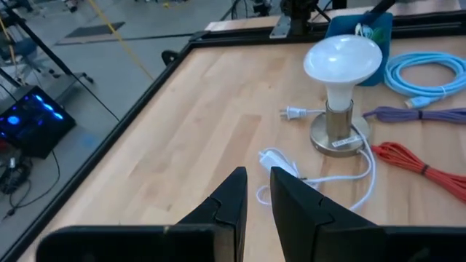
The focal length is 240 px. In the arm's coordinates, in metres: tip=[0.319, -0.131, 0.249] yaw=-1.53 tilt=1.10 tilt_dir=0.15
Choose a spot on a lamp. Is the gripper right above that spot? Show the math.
Lamp: pixel (341, 87)
Going straight down, the gripper lands: below the image
Offset right in the image ≈ 0.107 m
Offset up in the image ≈ 0.190 m
Image right, in the arm's axes = (cos(yaw), sin(yaw)) = (cos(-1.53), sin(-1.53)) = (0.041, -0.999)
Image up, in the arm's axes = (-sin(yaw), cos(yaw)) = (0.999, 0.041)
Move = offset right × image right + offset up × image up = 0.107 × (0.041, -0.999) + 0.190 × (0.999, 0.041) = (0.194, -0.099) m
Goal = tip + move = (0.319, -0.131) + (0.194, -0.099) = (0.513, -0.230) m
Length of the move = √(0.194² + (-0.099)²) = 0.218 m
Lined up (within 0.02 m)? 0.218 ≥ 0.02, so no
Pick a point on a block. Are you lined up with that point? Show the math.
Block: pixel (276, 159)
Going straight down, the gripper lands: below the image
Offset right in the image ≈ 0.008 m
Offset up in the image ≈ 0.158 m
Image right, in the arm's axes = (cos(yaw), sin(yaw)) = (cos(-1.53), sin(-1.53)) = (0.041, -0.999)
Image up, in the arm's axes = (-sin(yaw), cos(yaw)) = (0.999, 0.041)
Move = offset right × image right + offset up × image up = 0.008 × (0.041, -0.999) + 0.158 × (0.999, 0.041) = (0.158, -0.002) m
Goal = tip + move = (0.319, -0.131) + (0.158, -0.002) = (0.477, -0.133) m
Length of the move = √(0.158² + (-0.002)²) = 0.158 m
Lined up (within 0.02 m)? 0.158 ≥ 0.02, so no
